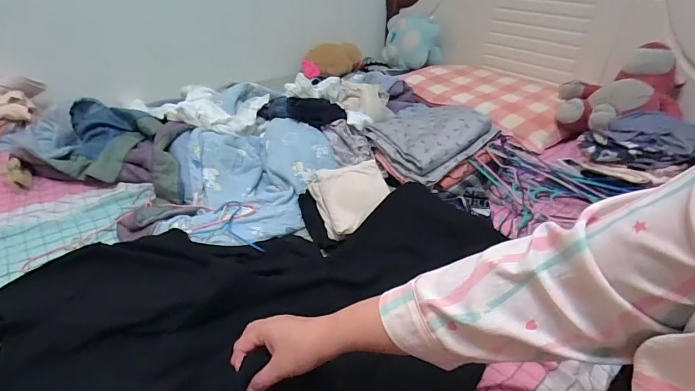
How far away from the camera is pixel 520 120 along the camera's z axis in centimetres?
120.4

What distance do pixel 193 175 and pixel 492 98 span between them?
1041 mm

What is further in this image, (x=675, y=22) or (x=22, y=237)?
(x=675, y=22)

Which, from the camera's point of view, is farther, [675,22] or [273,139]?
[675,22]

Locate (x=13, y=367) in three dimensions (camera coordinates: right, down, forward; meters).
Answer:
(-0.465, 0.239, 0.544)

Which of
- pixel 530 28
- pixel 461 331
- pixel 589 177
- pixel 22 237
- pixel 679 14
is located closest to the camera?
pixel 461 331

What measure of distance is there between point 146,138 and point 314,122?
441mm

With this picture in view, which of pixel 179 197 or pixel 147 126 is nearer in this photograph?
pixel 179 197

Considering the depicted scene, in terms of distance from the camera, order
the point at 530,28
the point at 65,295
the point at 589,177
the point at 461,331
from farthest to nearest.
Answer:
the point at 530,28
the point at 589,177
the point at 65,295
the point at 461,331

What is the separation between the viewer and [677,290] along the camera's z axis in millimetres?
261

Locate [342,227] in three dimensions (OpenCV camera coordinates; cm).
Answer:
(-0.9, 6.4, 78.0)

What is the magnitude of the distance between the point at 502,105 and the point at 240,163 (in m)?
0.88

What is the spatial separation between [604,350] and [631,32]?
4.188 ft

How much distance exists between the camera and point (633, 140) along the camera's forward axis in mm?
904

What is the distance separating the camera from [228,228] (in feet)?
2.53

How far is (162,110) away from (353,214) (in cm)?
66.2

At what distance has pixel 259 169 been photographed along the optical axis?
0.99 metres

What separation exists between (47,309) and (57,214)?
31.5 centimetres

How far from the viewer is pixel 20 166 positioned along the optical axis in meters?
0.92

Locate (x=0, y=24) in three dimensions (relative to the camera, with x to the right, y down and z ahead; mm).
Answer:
(-1081, -532, 1220)

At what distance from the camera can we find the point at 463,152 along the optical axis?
940 mm

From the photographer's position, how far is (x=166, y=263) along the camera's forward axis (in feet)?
2.25

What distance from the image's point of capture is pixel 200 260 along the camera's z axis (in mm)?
705
